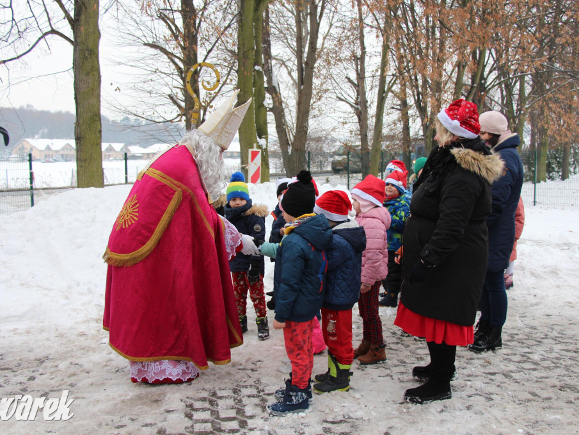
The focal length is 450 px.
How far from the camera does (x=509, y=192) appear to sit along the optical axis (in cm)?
403

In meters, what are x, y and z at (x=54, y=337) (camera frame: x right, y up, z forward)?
(-2.40, -1.22, 4.68)

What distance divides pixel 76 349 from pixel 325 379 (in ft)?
8.04

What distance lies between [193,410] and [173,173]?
5.69 ft

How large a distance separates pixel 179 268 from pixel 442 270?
192 cm

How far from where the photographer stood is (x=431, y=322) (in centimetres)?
316

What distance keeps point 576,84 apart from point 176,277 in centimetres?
2010

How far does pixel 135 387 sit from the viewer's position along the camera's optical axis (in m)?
3.55

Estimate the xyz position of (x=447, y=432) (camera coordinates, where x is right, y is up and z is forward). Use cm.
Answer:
(101, -137, 287)

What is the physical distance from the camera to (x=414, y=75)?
1350 centimetres

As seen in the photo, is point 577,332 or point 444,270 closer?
point 444,270

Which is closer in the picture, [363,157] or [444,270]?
[444,270]

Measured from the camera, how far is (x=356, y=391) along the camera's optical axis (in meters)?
3.44

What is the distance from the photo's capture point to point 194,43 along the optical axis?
1647 cm

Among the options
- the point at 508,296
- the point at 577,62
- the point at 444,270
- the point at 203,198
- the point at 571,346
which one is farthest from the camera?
the point at 577,62

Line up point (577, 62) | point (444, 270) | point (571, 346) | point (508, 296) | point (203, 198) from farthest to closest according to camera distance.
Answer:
point (577, 62) → point (508, 296) → point (571, 346) → point (203, 198) → point (444, 270)

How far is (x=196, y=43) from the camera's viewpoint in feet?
55.1

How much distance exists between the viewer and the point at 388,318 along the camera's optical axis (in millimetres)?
5370

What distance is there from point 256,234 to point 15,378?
2433 millimetres

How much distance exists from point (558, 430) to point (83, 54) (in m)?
9.69

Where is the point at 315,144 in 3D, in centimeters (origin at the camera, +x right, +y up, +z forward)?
(214, 608, 3771)

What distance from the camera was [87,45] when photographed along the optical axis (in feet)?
29.9

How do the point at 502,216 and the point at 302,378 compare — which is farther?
the point at 502,216
